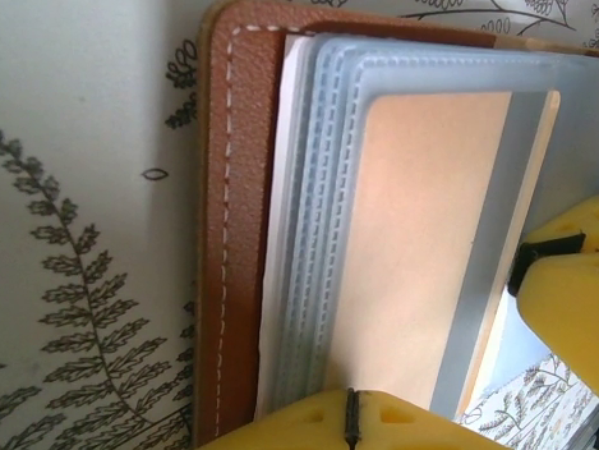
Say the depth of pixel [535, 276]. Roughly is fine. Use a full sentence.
Along the camera's viewing axis, pixel [535, 276] is 11 cm out.
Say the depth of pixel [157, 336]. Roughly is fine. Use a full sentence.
Along the camera's viewing axis, pixel [157, 336] is 7 cm out.
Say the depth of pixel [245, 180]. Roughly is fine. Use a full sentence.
Along the camera's viewing axis, pixel [245, 180] is 7 cm out.
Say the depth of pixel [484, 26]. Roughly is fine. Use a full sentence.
Along the camera's viewing axis, pixel [484, 26] is 10 cm out.
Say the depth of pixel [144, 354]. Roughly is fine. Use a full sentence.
Along the camera's viewing axis, pixel [144, 354] is 7 cm out.
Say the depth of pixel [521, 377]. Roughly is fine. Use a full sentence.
Along the camera's viewing axis, pixel [521, 377] is 19 cm out.
